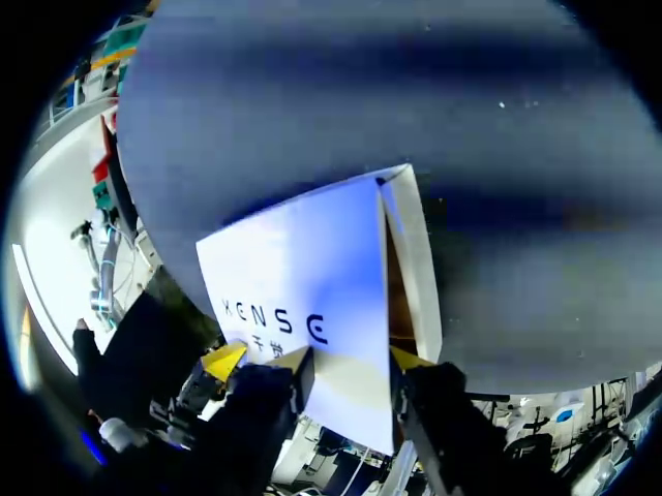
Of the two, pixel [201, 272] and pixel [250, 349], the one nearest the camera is pixel [250, 349].
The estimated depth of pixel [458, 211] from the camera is 3.9 inches.
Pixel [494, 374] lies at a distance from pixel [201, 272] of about 18.0 inches.
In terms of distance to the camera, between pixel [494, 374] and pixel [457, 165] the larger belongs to pixel [494, 374].
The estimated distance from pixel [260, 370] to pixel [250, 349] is 3.8 inches.
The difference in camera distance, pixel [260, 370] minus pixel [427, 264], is -1.2 inches.
